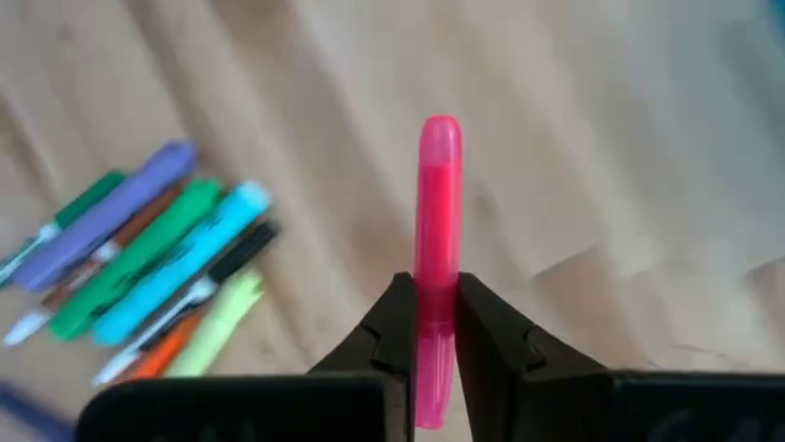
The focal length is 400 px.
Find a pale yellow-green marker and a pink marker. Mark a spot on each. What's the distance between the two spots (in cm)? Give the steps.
Pale yellow-green marker: at (241, 292), depth ≈ 21.3 cm
Pink marker: at (437, 247), depth ≈ 9.4 cm
Offset across the image ≈ 9.9 cm
Depth offset = 21.3 - 9.4 = 11.9 cm
Straight-line distance = √(offset across the image² + depth offset²) = √(9.9² + 11.9²) = 15.5 cm
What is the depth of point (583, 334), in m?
0.203
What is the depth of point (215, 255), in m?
0.218
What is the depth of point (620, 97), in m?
0.197
